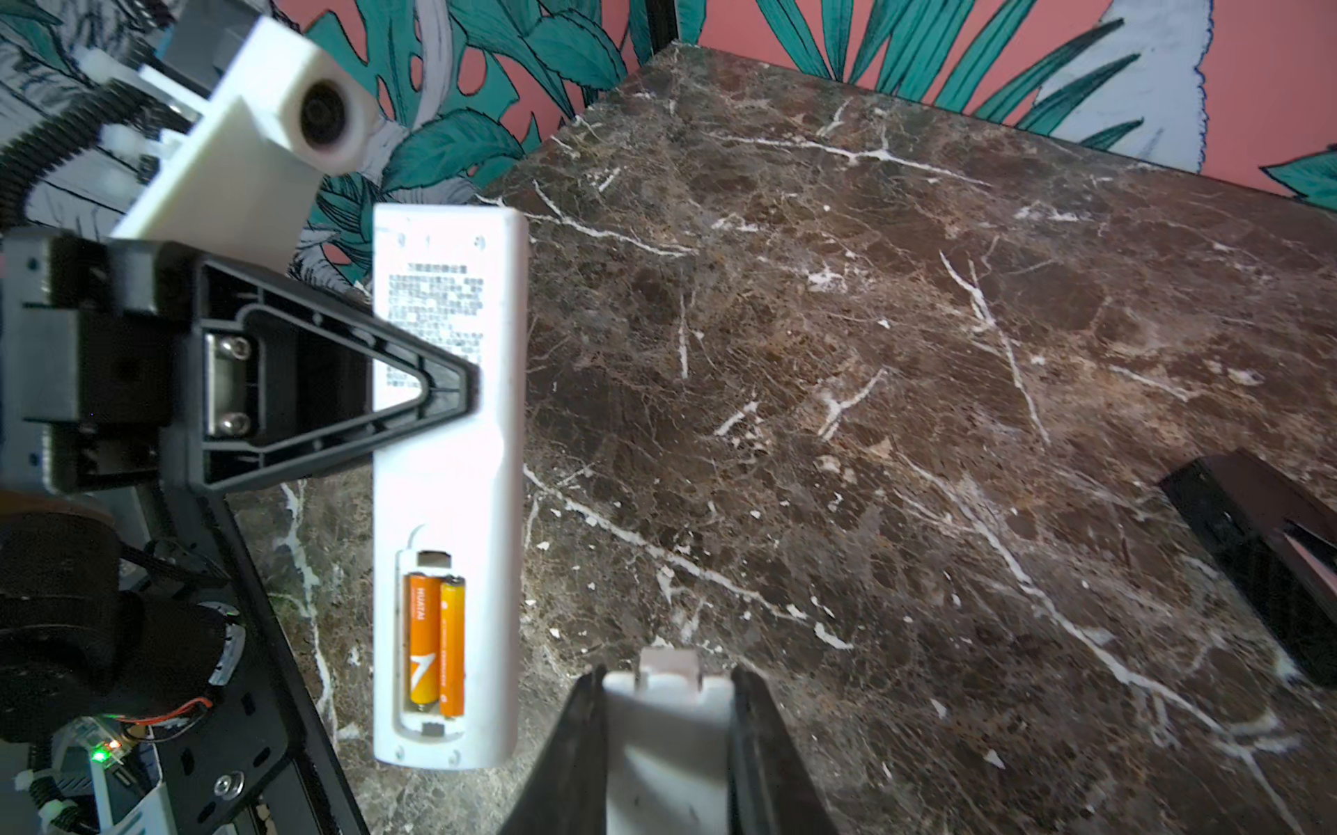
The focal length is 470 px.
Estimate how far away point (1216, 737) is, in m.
0.218
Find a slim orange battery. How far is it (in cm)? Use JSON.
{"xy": [452, 586], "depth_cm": 15.6}
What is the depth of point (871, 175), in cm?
44.2
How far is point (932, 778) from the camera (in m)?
0.229
